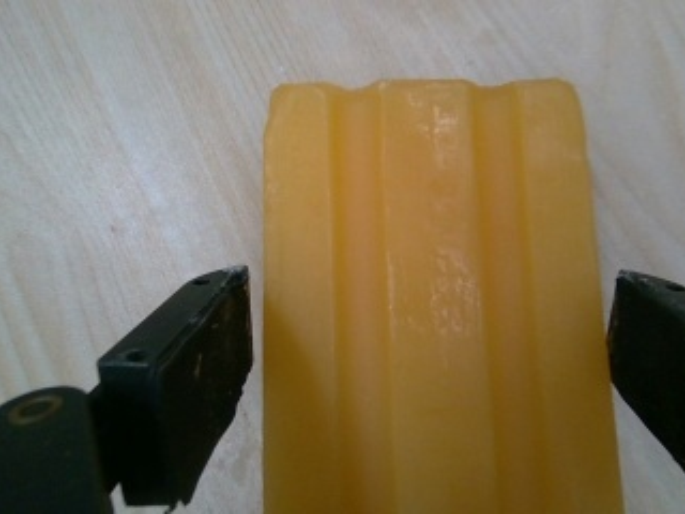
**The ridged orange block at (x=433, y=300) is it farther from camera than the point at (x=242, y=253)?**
No

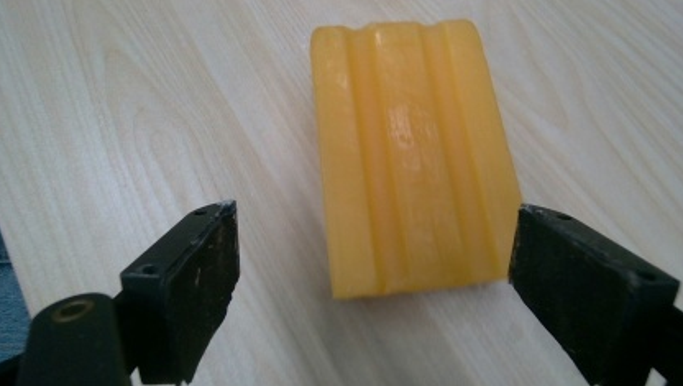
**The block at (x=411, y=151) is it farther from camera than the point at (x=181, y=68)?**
No

